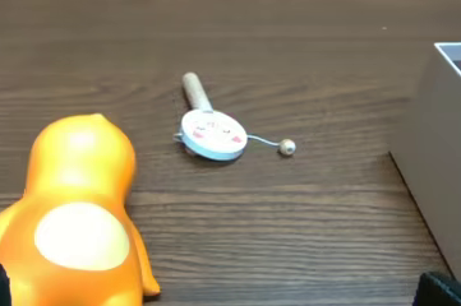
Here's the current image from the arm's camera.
> To tow the wooden handle located at (194, 91) farther from the orange toy located at (61, 239), which way should the robot drag it, left or right?
right
> Suppose you trimmed away the right half of the picture. Would most of the orange toy located at (61, 239) remain?
yes
